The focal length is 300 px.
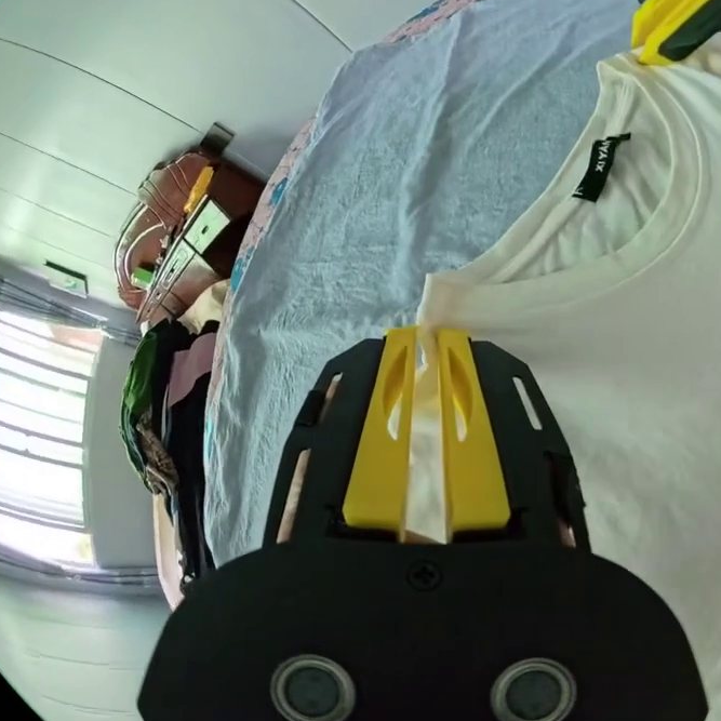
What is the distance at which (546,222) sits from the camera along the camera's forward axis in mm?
166

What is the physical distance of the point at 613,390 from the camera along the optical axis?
124 millimetres

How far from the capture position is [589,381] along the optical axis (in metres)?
0.13

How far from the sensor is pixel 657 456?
10.0 centimetres

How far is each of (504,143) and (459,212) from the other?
8.1 centimetres

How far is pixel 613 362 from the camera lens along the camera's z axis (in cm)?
12.5

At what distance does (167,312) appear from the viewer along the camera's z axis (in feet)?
7.35

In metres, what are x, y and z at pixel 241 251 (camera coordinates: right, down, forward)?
(-0.276, -0.238, 0.645)

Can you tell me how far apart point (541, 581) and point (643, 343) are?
0.14 metres

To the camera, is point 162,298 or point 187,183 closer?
point 187,183

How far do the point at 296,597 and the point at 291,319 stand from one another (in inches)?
13.63

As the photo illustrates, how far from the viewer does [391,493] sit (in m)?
0.07

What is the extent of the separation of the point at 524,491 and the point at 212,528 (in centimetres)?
50.9

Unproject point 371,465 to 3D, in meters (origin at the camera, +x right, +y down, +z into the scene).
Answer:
(0.002, 0.026, 0.074)

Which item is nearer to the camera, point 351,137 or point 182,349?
point 351,137

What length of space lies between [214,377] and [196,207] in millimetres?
974

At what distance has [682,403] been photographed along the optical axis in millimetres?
94

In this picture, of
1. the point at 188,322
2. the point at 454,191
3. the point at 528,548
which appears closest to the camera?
the point at 528,548

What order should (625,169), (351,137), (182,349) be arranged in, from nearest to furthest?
(625,169), (351,137), (182,349)

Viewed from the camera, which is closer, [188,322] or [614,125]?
[614,125]

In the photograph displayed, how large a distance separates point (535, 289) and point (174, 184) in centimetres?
158.8

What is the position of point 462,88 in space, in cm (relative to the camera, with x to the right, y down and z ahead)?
(10.3, -32.1, 25.5)

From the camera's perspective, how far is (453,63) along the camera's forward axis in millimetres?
276
